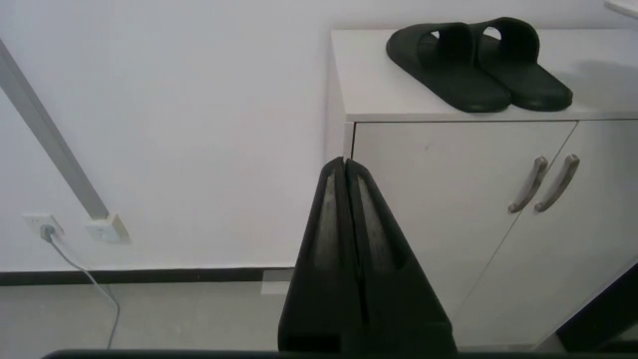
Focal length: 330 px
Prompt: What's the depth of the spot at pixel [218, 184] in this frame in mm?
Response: 738 millimeters

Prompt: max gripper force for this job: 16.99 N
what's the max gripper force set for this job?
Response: the max gripper force is 16.99 N.

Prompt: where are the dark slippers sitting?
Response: on top of the white cabinet

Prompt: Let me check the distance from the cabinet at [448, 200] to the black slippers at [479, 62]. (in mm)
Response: 168 millimeters

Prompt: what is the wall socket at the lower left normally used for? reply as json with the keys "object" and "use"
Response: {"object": "wall socket", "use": "supplying power to plugged-in devices"}

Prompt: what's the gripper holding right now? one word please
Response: nothing

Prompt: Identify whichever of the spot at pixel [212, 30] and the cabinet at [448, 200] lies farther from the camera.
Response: The spot at pixel [212, 30]

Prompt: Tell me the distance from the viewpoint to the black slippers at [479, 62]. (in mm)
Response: 385 millimeters

